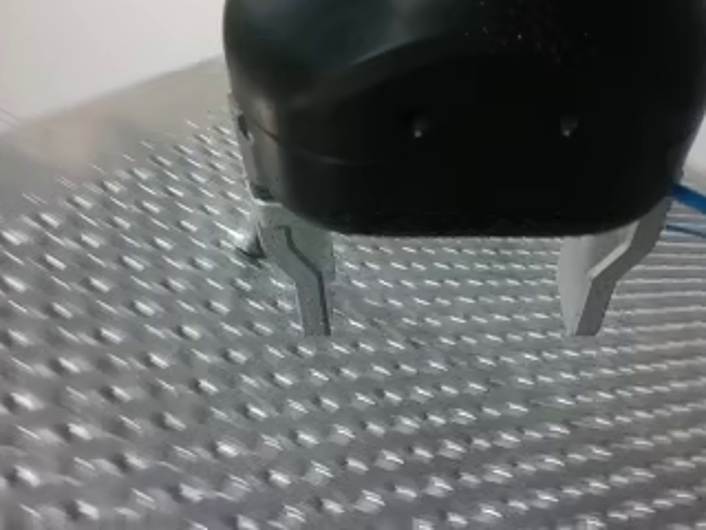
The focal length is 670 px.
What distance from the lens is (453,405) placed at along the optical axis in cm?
27.3

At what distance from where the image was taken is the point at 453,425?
0.864 feet

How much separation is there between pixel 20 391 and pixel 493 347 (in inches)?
7.70

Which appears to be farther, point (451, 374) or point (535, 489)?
point (451, 374)

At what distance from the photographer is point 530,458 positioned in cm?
26.3

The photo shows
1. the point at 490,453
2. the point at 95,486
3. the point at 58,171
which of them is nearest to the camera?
the point at 95,486

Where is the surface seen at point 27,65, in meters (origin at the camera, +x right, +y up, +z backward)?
(-0.684, 0.420, -1.485)

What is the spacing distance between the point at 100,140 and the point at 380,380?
0.19 meters

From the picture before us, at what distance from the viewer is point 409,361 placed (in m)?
0.29

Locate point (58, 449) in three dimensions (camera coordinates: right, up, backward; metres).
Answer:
(-0.086, -0.054, -0.203)

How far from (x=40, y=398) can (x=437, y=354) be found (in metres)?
0.16

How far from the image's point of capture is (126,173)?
0.33 m

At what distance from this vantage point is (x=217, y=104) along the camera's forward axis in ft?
1.40

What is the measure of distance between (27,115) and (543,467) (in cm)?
155.9

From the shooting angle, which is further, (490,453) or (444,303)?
(444,303)

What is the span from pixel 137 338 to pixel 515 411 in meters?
0.16

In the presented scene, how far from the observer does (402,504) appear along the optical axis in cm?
22.6

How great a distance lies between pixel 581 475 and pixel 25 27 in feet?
4.98

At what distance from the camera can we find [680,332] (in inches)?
15.24

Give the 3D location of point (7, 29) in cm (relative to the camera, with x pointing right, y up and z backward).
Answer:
(-71.4, 48.7, -146.5)

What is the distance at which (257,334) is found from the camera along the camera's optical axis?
27.0cm

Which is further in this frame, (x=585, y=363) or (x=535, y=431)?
(x=585, y=363)

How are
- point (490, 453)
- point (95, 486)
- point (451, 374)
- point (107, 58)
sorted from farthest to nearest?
point (107, 58) > point (451, 374) > point (490, 453) > point (95, 486)
